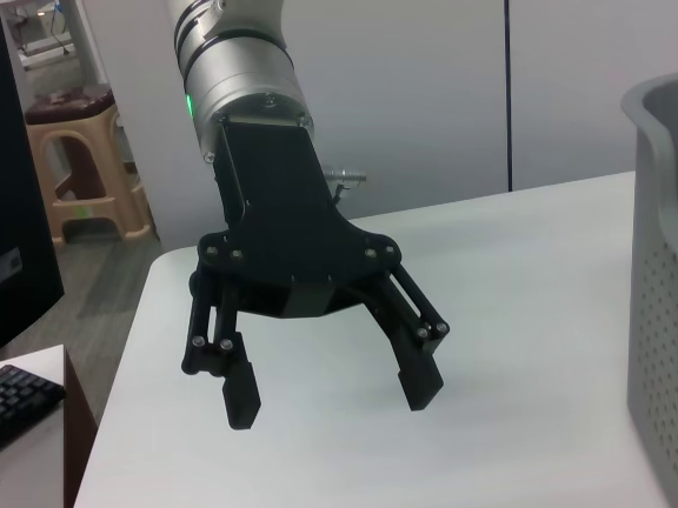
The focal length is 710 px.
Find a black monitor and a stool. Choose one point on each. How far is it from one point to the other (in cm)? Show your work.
Black monitor: at (2, 273), depth ≈ 82.3 cm
Stool: at (79, 117), depth ≈ 232.0 cm
Difference in the image plane ≈ 68.8 cm
Depth difference = 232.0 - 82.3 = 149.7 cm
Straight-line distance = sqrt(difference in the image plane^2 + depth difference^2) = sqrt(68.8^2 + 149.7^2) = 164.8 cm
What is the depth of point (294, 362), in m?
0.54
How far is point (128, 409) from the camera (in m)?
0.53
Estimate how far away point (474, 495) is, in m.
0.41
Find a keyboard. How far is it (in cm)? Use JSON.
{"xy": [11, 400], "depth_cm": 86.9}
